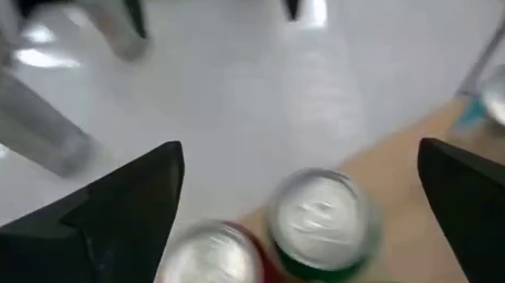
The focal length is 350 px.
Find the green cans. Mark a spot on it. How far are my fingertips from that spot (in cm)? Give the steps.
Where the fingertips would meet: at (304, 162), depth: about 10.9 cm
Green cans: at (319, 222), depth: about 19.6 cm
Forward = object depth - fingertip depth = 19.6 - 10.9 = 8.7 cm
Right of the fingertips: about 1.7 cm
Down from the fingertips: about 4.9 cm
Distance = sqrt(forward^2 + right^2 + down^2) = sqrt(8.7^2 + 1.7^2 + 4.9^2) = 10.1 cm
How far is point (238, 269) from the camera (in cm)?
18.6
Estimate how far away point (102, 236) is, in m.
0.07
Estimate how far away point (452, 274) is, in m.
0.28
